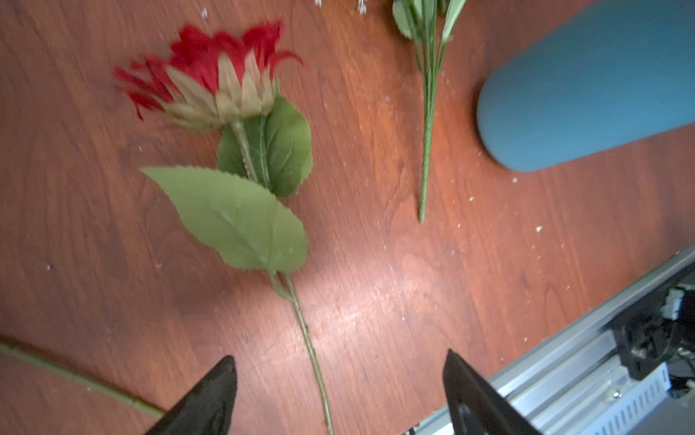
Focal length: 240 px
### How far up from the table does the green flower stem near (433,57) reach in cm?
roughly 3 cm

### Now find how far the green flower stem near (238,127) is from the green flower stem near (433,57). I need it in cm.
roughly 16 cm

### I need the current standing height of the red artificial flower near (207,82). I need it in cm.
roughly 7 cm

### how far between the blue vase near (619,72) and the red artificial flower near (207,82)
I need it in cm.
roughly 22 cm

